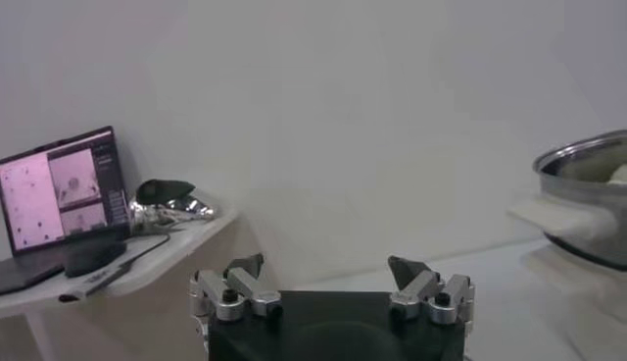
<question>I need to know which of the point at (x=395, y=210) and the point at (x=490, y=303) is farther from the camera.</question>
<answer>the point at (x=395, y=210)</answer>
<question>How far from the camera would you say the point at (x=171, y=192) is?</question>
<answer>67.3 cm</answer>
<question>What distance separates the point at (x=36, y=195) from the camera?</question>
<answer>77.0 cm</answer>
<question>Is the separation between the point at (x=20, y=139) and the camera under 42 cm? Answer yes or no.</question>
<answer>no</answer>
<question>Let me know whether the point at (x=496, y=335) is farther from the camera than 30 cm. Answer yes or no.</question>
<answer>yes</answer>
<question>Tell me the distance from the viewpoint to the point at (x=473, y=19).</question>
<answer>60.8 cm</answer>
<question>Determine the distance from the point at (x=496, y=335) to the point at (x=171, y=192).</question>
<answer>62.4 cm</answer>
